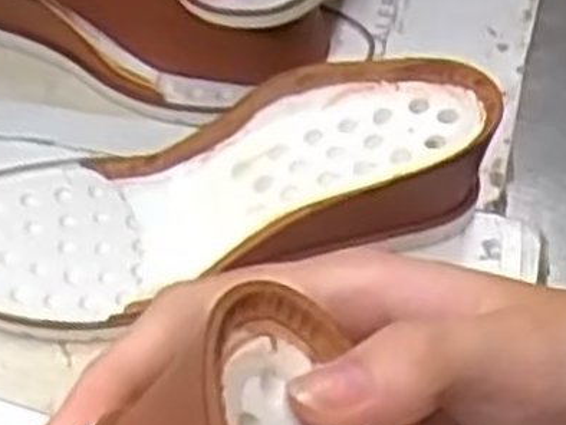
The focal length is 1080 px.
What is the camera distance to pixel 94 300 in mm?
456

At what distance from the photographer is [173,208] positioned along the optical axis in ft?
1.556

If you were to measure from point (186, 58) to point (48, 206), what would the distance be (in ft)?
0.355

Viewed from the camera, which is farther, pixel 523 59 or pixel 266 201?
pixel 523 59

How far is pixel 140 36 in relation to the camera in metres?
0.544

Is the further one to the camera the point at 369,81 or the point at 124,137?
the point at 124,137

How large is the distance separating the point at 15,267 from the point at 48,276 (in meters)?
0.016

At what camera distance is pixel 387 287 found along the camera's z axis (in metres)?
0.263

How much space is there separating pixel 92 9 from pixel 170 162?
0.344 feet

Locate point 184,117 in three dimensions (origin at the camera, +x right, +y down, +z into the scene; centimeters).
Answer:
(-4.8, -4.6, 53.4)

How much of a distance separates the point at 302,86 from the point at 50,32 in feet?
0.518

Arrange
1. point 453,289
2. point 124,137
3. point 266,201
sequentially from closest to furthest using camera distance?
point 453,289, point 266,201, point 124,137

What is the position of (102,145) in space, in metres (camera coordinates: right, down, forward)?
(-0.087, -0.032, 0.525)

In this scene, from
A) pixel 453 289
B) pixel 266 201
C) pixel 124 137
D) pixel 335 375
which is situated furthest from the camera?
pixel 124 137

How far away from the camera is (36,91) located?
56.0 cm

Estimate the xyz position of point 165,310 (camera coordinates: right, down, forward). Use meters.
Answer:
(-0.028, 0.023, 0.253)

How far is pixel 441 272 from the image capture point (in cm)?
26.9

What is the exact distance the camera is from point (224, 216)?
0.460 meters

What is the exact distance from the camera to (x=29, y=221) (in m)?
0.484

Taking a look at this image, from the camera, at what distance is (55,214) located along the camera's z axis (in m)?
0.488

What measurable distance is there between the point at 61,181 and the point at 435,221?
17.2 centimetres

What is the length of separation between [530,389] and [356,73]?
0.790 ft

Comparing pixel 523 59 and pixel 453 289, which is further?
pixel 523 59
